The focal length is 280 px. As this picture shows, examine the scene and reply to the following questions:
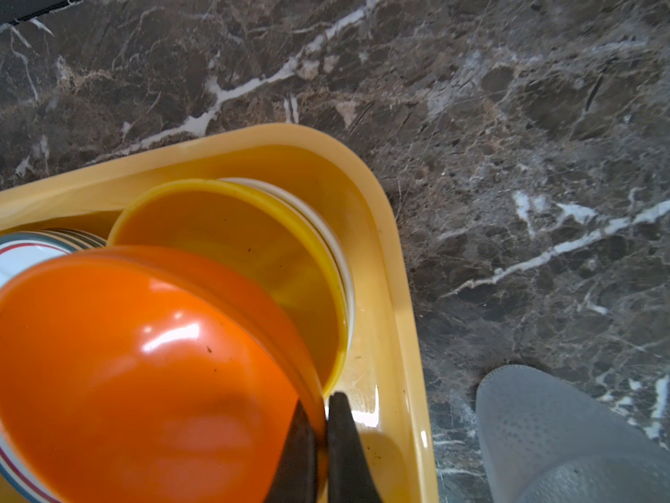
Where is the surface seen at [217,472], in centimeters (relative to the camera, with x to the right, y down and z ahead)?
(-4.8, 8.3, 11.2)

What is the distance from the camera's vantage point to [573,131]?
161mm

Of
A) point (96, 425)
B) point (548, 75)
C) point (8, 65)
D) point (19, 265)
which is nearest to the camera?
point (96, 425)

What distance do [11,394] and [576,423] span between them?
8.36 inches

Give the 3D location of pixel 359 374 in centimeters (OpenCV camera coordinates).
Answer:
(1.6, 8.0, 19.8)

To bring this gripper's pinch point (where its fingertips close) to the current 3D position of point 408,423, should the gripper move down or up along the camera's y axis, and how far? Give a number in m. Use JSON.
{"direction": "down", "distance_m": 0.021}

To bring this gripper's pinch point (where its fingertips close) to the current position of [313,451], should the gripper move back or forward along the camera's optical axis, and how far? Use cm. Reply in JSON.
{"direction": "back", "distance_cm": 2.5}

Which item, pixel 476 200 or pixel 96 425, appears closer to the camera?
pixel 96 425

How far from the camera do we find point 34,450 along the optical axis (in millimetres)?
95

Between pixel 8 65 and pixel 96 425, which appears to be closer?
pixel 96 425

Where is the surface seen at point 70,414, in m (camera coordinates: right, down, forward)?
(-0.099, 0.057, 0.101)

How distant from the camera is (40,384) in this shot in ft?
0.311

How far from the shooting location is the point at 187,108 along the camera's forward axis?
0.624ft

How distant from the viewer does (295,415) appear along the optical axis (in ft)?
0.269

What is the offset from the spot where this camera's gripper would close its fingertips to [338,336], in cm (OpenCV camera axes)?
(0.6, -1.8, 2.0)

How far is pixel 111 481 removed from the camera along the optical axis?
0.344ft

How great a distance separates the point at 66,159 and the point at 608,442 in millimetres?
355

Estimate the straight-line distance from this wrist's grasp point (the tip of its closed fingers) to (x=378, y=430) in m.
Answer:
0.132

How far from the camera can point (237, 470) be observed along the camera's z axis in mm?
111

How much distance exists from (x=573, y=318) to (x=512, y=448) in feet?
0.300

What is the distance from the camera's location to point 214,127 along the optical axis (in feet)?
0.621

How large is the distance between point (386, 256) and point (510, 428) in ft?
0.332

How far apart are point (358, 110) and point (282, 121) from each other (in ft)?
0.162

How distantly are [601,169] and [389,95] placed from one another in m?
0.123

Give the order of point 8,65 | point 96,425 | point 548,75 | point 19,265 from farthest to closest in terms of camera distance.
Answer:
point 8,65, point 19,265, point 548,75, point 96,425

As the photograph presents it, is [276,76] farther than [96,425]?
Yes

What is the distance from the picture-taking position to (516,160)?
167 millimetres
